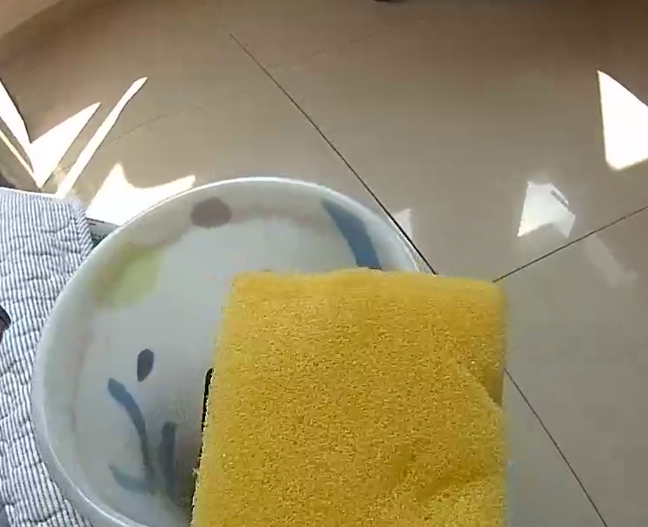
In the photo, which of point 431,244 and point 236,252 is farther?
point 431,244

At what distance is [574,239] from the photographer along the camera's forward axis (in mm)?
594

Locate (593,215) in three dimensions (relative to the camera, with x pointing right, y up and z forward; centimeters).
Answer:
(33.2, 7.6, 61.1)

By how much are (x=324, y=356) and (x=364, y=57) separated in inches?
34.44

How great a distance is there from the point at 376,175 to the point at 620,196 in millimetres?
323

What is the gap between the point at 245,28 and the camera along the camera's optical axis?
103.1 cm

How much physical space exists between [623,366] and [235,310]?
20.21 inches

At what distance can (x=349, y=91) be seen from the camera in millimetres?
827

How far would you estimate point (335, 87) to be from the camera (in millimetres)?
840

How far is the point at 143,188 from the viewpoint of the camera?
78.2 centimetres

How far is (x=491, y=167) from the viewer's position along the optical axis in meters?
0.68

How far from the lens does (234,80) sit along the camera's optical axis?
90.9cm

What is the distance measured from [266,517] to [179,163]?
2.528 feet

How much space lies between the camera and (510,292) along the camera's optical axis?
1.850ft

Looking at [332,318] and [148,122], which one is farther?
[148,122]

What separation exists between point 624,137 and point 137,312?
0.71 metres

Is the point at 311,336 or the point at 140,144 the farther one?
the point at 140,144

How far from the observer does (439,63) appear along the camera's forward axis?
84.3cm

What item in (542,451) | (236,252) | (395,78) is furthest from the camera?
(395,78)

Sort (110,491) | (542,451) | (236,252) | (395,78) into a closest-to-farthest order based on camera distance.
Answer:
(110,491), (236,252), (542,451), (395,78)

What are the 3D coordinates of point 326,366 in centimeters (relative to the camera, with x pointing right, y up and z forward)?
(0.0, -1.9, 9.8)

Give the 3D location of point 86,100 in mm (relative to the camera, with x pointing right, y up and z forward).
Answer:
(-486, 365, 1006)

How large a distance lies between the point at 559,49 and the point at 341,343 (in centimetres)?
94.3
